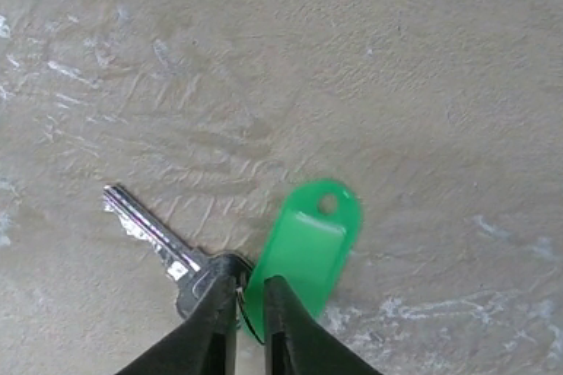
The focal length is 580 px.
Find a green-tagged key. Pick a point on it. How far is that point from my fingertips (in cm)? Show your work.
Where the fingertips would meet: pixel (248, 287), depth ≈ 15.0 cm
Green-tagged key: pixel (320, 219), depth ≈ 14.9 cm
Ahead = object depth - fingertip depth = 14.9 - 15.0 = -0.1 cm
Right of the fingertips ≈ 1.8 cm
Down from the fingertips ≈ -1.8 cm
Total distance = √(ahead² + right² + down²) = √((-0.1)² + 1.8² + (-1.8)²) = 2.5 cm
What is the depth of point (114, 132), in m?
0.147
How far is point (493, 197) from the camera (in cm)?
15.1
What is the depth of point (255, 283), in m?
0.152
